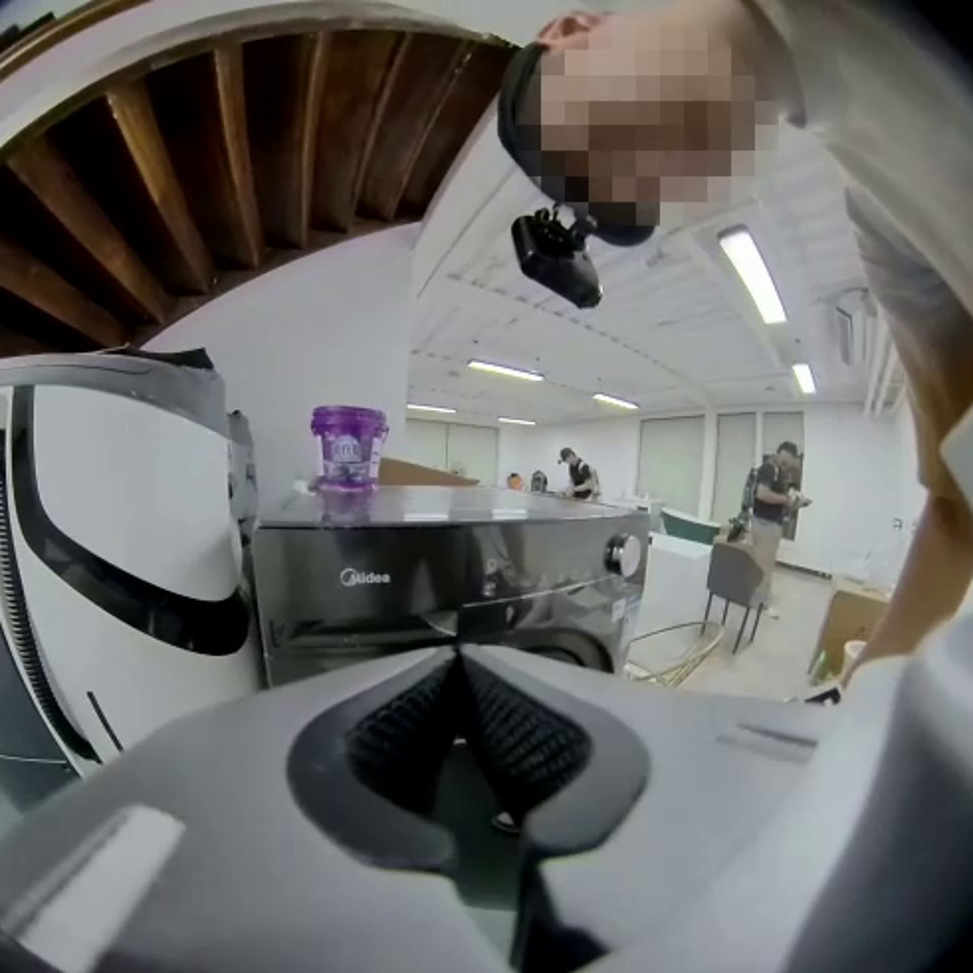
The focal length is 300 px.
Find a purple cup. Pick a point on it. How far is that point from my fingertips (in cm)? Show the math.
Where the fingertips would meet: at (467, 639), depth ≈ 11.0 cm
Purple cup: at (347, 444), depth ≈ 57.4 cm
Forward = object depth − fingertip depth = 57.4 − 11.0 = 46.4 cm
Right of the fingertips ≈ -20.6 cm
Down from the fingertips ≈ -17.0 cm
Straight-line distance = √(forward² + right² + down²) = √(46.4² + (-20.6)² + (-17.0)²) = 53.5 cm
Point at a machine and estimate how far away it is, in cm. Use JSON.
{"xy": [440, 575], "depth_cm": 29.7}
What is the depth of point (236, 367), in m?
1.258
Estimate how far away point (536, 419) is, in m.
5.620
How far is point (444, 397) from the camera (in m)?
5.150
